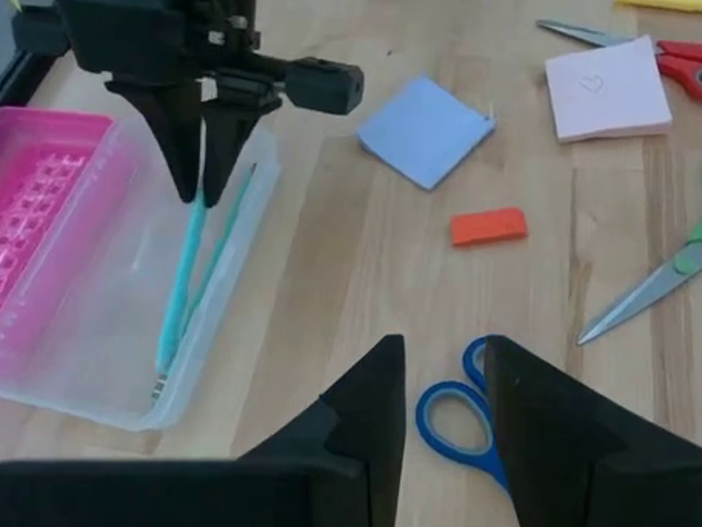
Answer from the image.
Operator: how much further forward from the jaw tips to the orange rectangular eraser
Robot: 8.7 inches
Operator: hmm, the orange rectangular eraser... left of my hand or right?
Robot: right
Operator: Measure the sideways offset of the pink notepad from the jaws.
Robot: 5.4 inches to the right
Operator: Let me know the depth of the pink notepad.
Robot: 14.2 inches
Operator: wrist view, how much up or down to line the jaws with the pink notepad?
Robot: 2.5 inches up
